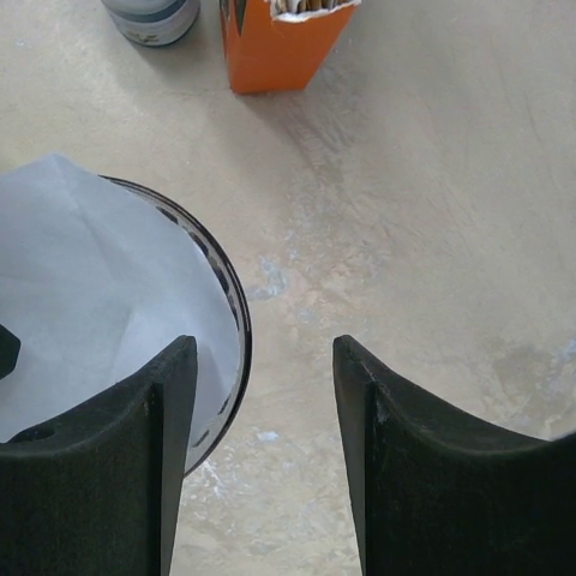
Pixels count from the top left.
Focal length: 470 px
1. How much further along its pointing direction must the tool tip go to reach the level of the orange filter box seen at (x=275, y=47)?
approximately 18.7 centimetres
2. how far left or right do the fingers have to go to be in line with the orange filter box
0.5 centimetres to the right
